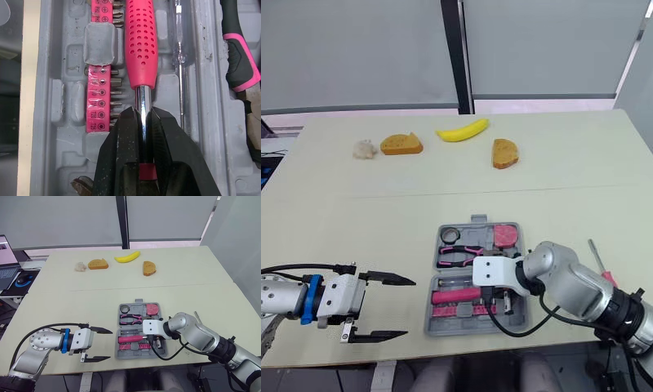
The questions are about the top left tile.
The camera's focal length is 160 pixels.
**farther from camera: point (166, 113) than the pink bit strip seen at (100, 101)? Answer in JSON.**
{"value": false}

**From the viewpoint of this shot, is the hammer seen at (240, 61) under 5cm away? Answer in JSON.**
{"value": false}

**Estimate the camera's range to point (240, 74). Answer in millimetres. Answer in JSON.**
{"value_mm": 114}

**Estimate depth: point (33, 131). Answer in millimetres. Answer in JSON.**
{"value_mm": 105}

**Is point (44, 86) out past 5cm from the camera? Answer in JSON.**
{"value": true}

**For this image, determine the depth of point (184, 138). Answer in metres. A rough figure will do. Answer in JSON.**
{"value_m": 0.07}

